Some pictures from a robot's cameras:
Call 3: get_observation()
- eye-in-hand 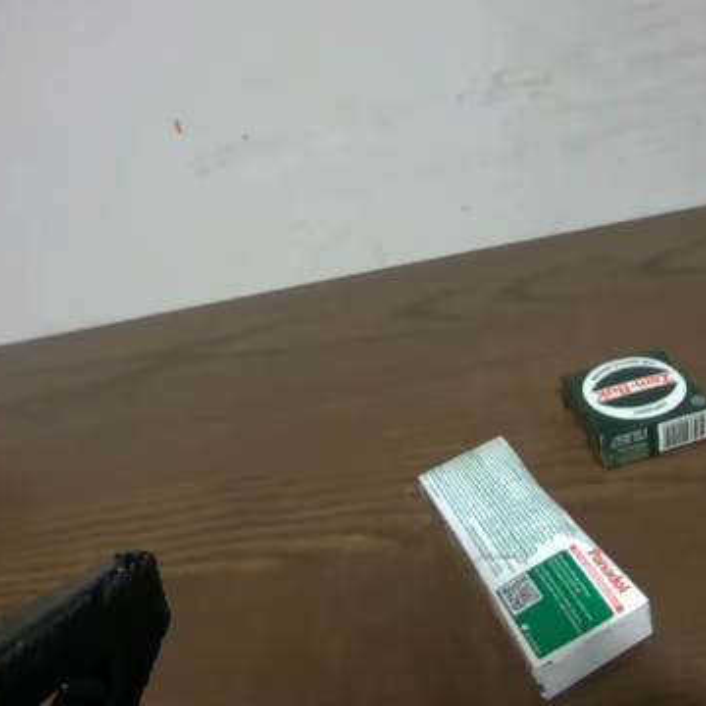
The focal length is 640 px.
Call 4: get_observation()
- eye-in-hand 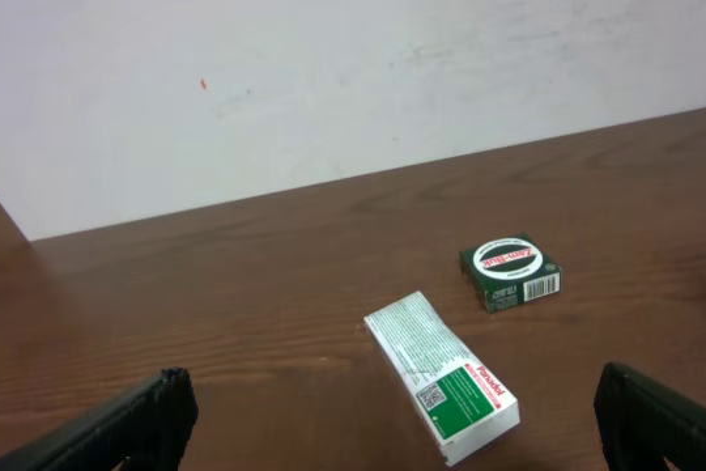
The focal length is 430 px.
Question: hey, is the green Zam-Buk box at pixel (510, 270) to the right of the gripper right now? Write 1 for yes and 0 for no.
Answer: 1

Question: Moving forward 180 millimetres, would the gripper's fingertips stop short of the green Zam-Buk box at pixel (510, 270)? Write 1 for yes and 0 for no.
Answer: 1

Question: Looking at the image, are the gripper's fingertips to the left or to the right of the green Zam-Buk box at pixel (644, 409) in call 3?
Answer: left

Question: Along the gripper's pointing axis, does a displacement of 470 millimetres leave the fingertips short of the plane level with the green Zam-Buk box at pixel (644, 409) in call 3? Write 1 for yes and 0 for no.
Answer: 0

